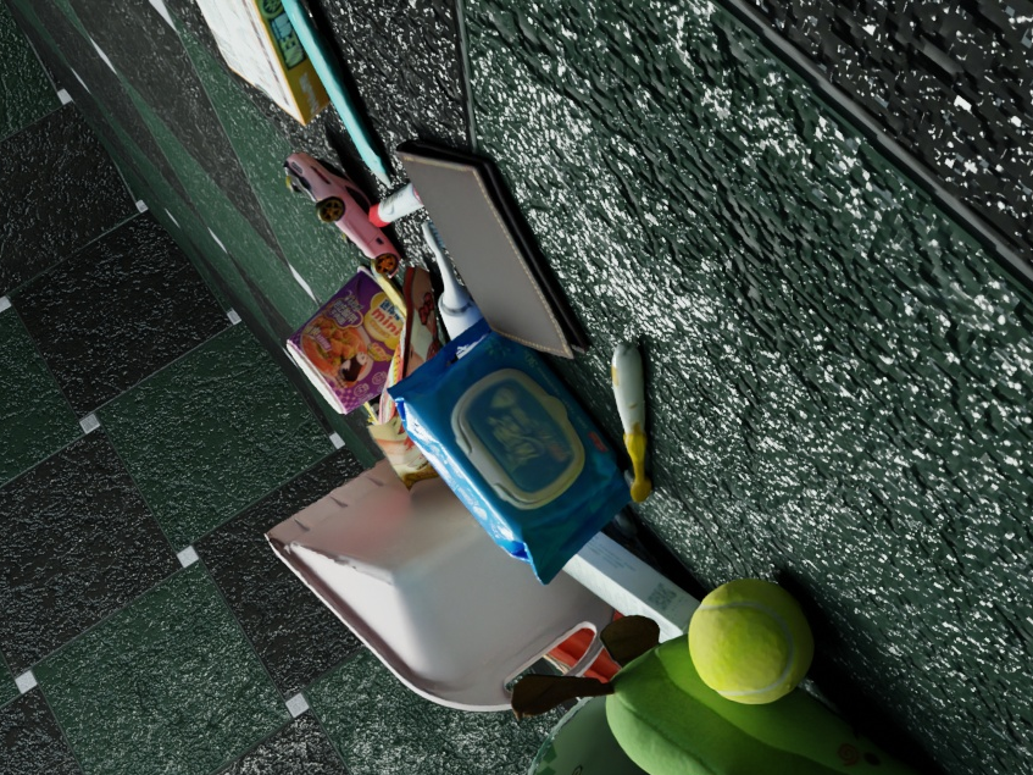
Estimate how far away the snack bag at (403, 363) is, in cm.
86.6
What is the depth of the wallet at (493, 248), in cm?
60.3
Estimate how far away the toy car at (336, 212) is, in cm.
80.9
